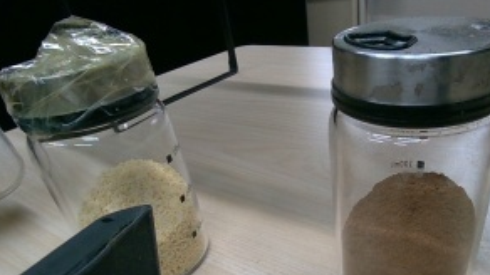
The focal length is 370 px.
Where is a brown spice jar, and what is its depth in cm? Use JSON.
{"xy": [408, 227], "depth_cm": 12.4}
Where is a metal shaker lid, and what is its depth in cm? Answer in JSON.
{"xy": [422, 66], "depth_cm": 9.5}
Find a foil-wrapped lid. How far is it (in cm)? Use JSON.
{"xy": [86, 81], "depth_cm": 12.8}
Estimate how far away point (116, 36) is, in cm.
14.4
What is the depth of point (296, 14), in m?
1.331
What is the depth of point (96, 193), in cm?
15.0
